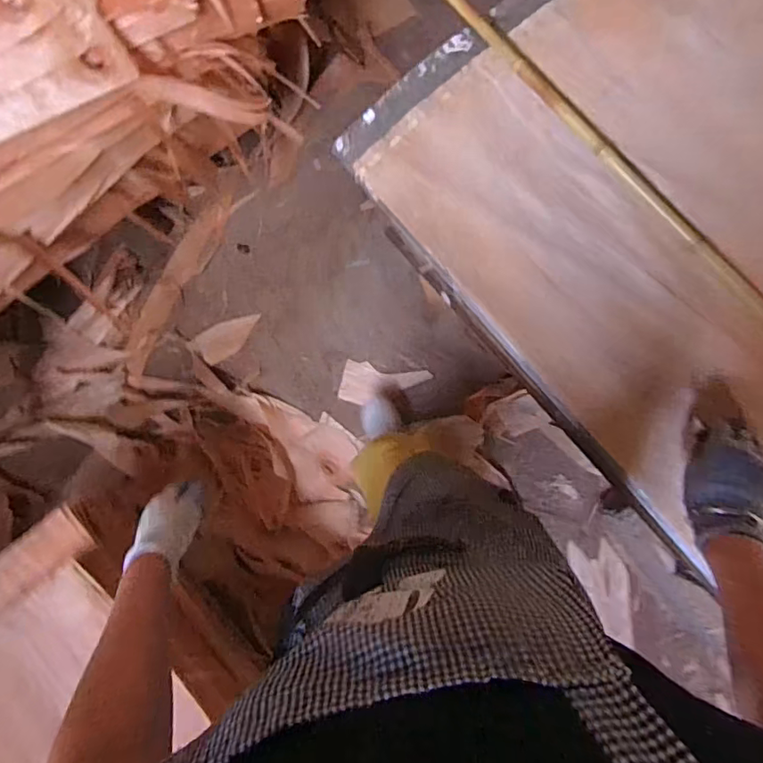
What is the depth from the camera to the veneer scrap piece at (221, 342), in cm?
147.4
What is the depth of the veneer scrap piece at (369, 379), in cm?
142.5
